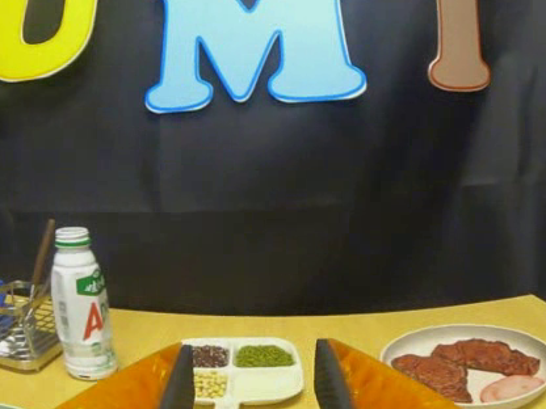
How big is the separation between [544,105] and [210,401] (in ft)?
2.403

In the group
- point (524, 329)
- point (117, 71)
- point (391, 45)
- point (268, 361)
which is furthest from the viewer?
point (117, 71)

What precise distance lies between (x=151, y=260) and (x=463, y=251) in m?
0.529

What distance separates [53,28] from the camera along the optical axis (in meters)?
0.676

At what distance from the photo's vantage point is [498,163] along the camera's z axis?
2.176 ft

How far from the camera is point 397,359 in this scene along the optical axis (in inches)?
17.96

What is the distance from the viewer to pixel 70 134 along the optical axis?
686 millimetres

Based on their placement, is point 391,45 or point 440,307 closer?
point 391,45

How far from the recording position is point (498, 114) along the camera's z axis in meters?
0.654

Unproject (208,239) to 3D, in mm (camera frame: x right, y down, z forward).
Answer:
(-104, 65, 683)

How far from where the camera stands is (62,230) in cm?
42.7

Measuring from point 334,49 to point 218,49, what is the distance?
0.613ft

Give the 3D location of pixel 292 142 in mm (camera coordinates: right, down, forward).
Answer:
(30, -110, 657)

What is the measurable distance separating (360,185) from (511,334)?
0.346 m

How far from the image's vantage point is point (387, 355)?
45.8 cm

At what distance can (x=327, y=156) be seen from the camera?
66.0cm

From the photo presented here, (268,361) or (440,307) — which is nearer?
(268,361)

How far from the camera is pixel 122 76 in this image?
2.211ft

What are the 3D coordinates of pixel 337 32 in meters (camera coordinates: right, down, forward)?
(0.106, -0.312, 0.627)

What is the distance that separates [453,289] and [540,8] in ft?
2.047

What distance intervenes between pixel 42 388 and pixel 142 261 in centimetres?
32.6

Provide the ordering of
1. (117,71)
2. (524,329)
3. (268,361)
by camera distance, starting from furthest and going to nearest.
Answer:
(117,71), (524,329), (268,361)

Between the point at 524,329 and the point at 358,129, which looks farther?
the point at 358,129
